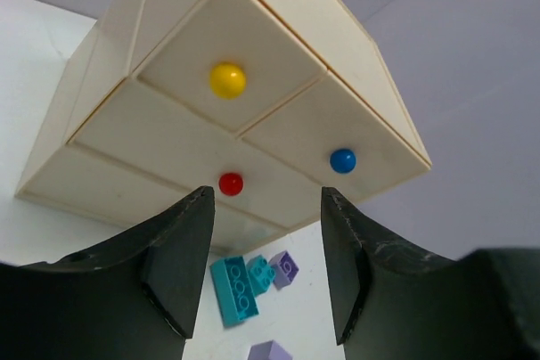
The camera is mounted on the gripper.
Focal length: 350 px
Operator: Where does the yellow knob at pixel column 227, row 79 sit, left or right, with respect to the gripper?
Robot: left
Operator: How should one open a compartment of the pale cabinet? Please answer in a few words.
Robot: Grip its knob and pull gently.
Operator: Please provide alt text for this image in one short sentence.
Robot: A dark two-fingered gripper faces a pale cabinet with colourful knobs, with small blocks on a white surface.
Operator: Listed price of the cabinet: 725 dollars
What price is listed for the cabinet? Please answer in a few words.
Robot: 725 dollars
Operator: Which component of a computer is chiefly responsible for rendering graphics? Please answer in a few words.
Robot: The graphics processing unit
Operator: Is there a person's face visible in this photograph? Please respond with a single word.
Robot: No
